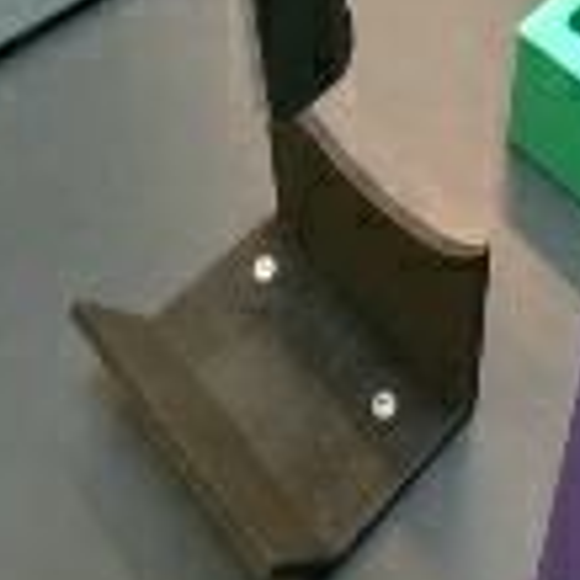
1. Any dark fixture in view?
Yes
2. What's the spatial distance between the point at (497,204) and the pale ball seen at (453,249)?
Can't see any pale ball
